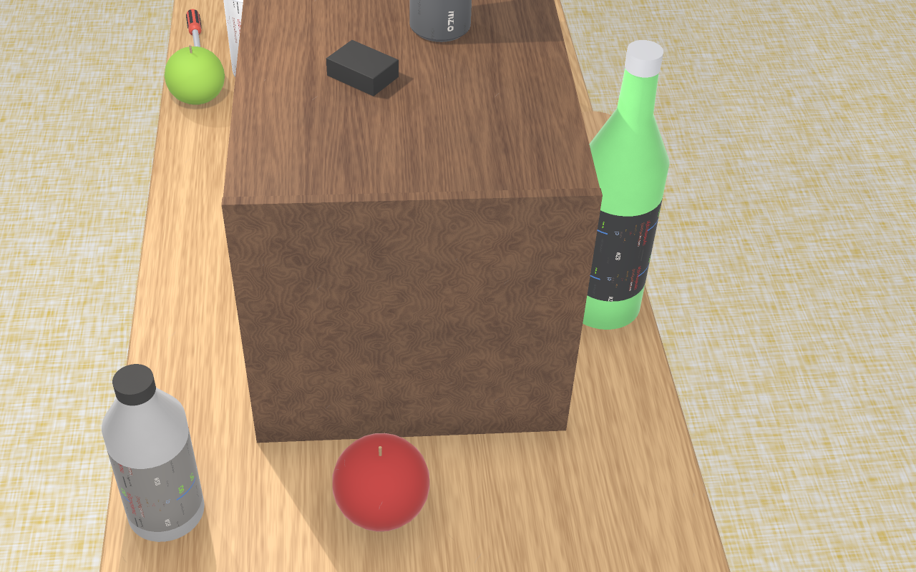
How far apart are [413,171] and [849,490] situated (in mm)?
1253

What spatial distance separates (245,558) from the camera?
0.97 m

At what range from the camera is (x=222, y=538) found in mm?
981

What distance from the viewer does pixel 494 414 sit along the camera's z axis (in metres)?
1.05

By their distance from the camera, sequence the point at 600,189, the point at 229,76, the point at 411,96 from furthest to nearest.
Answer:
the point at 229,76 → the point at 411,96 → the point at 600,189

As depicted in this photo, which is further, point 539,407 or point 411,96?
point 539,407

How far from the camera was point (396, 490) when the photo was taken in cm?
94.3

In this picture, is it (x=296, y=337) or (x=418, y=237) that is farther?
(x=296, y=337)

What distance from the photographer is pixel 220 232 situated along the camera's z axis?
1245 mm

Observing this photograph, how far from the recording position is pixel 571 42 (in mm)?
1518

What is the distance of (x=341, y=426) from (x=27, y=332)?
3.943ft

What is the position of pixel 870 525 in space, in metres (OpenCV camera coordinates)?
(0.640, 0.372, 1.825)

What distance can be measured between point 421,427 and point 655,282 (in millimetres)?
1212

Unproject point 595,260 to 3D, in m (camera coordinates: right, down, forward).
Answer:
(0.129, -0.024, 1.103)

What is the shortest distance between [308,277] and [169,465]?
0.18 metres

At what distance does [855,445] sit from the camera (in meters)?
1.93

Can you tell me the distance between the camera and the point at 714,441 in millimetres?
1931
